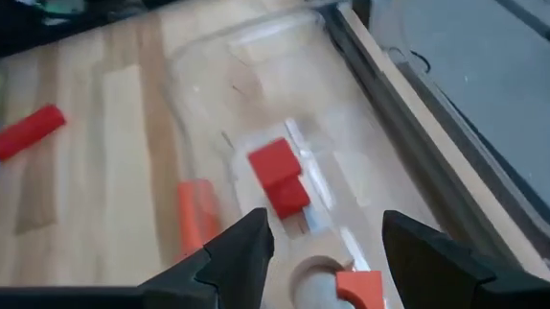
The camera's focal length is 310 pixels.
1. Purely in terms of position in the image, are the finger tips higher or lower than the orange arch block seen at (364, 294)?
higher
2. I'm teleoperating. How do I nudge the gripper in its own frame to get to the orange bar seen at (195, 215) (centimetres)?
left 9.1 centimetres, down 6.2 centimetres, forward 11.7 centimetres
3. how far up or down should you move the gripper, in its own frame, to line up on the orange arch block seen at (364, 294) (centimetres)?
down 7.5 centimetres
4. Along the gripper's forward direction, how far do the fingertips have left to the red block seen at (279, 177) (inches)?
3.8 inches
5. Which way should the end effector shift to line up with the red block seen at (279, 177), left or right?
left
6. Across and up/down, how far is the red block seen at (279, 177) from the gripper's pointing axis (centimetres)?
left 2.4 centimetres, down 2.2 centimetres
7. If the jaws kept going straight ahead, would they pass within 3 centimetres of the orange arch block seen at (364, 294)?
no
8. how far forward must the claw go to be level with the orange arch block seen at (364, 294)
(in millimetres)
47 millimetres
